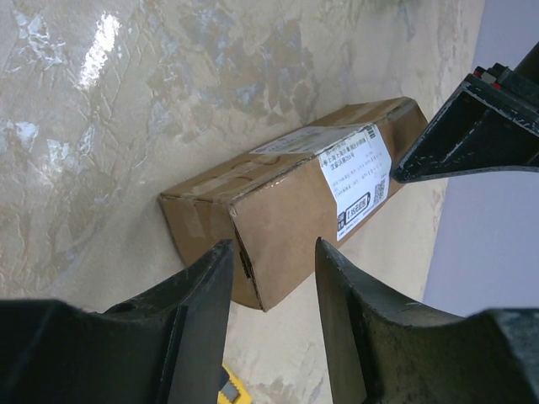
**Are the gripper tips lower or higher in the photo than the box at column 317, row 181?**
lower

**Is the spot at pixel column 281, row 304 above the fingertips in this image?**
no

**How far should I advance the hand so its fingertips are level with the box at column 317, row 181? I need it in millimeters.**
approximately 59 millimeters

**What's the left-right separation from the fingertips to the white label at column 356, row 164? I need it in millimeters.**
right by 56 millimeters

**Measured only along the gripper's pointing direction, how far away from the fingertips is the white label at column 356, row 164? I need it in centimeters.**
approximately 8.6 centimeters

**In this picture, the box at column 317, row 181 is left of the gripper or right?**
right

